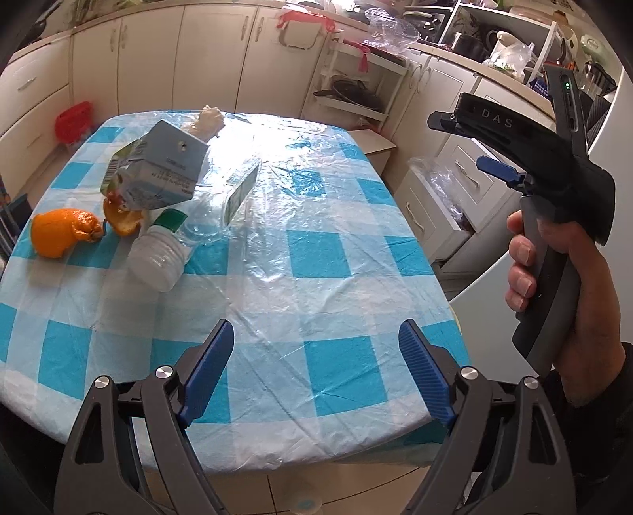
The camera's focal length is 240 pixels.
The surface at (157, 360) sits 129 mm from the camera.
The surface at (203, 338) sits 151 mm from the camera.
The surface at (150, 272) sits 133 mm from the camera.
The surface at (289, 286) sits 199 mm from the camera.
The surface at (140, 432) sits 93 mm from the camera.
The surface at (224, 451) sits 106 mm from the camera.
